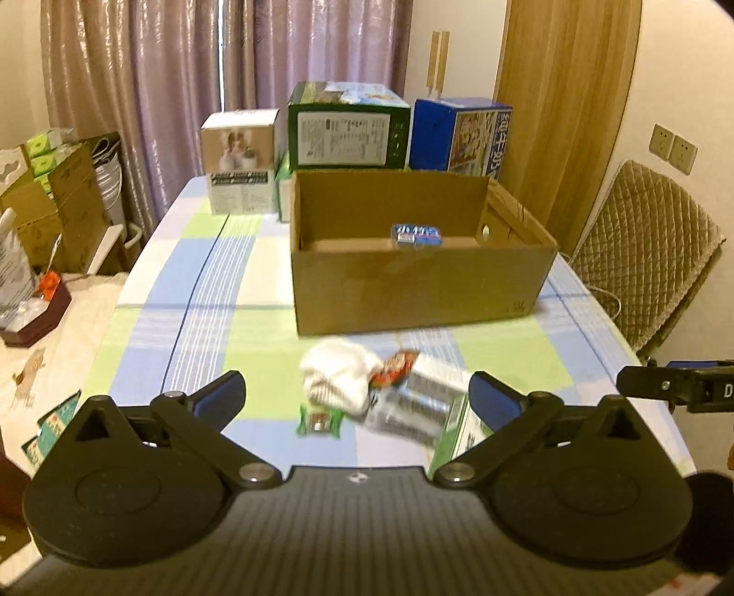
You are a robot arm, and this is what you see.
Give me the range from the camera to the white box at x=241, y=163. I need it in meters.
0.559 m
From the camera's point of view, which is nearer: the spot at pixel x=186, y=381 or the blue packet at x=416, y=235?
the spot at pixel x=186, y=381
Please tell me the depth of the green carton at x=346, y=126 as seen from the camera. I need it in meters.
0.512 m
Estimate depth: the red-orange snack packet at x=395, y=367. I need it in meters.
0.370 m
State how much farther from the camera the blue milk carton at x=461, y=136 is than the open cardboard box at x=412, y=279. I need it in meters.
0.198 m
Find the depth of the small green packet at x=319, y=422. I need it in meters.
0.325 m
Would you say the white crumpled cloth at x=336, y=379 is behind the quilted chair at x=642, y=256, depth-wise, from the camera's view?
no
